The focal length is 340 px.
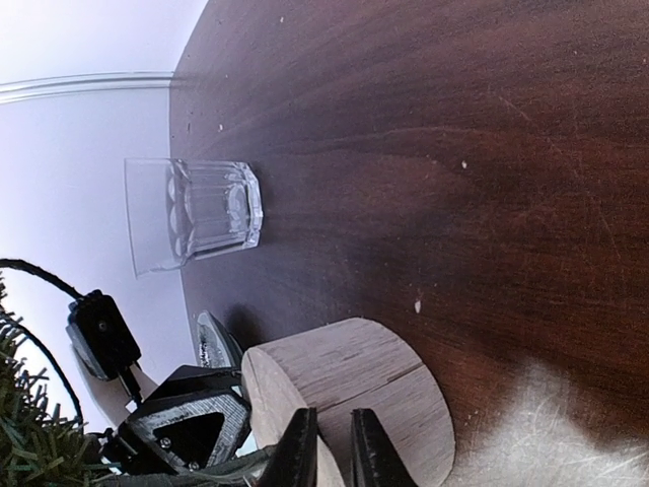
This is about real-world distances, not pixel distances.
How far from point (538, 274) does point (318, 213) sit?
112 millimetres

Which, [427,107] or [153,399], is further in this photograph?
[153,399]

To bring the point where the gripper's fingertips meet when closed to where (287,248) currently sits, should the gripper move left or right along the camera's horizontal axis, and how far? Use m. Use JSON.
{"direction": "left", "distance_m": 0.027}

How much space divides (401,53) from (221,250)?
0.17 meters

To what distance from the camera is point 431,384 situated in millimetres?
116

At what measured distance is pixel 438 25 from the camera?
3.74 inches

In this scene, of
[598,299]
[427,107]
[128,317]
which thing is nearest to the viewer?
[598,299]

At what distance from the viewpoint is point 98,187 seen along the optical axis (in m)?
0.57

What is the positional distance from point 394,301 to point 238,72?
220 millimetres

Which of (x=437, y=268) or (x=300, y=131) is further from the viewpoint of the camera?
(x=300, y=131)

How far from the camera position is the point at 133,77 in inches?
21.93

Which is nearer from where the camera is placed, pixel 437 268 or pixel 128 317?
pixel 437 268

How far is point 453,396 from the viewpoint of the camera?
11.1 centimetres

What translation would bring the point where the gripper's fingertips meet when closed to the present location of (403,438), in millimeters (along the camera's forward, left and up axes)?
(9, -23, -12)

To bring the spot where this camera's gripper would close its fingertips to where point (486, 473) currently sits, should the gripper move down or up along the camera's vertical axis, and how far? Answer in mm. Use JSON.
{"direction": "down", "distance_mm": 31}

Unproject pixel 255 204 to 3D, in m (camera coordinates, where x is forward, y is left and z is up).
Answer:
(0.230, 0.051, 0.025)

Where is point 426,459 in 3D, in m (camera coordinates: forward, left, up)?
(0.103, -0.035, -0.078)

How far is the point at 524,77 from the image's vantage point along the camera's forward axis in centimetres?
7.6

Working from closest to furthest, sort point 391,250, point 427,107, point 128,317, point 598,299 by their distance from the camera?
point 598,299 → point 427,107 → point 391,250 → point 128,317

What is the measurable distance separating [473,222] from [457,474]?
0.10 m

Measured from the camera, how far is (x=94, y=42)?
1.296 feet

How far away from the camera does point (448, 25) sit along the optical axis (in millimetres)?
92

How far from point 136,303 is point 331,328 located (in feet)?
2.05

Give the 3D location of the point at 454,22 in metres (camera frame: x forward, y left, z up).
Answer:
(0.090, -0.040, 0.070)

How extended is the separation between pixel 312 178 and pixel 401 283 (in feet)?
0.24

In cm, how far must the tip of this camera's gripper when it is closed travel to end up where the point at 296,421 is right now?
1.6

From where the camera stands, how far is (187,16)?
1.296ft
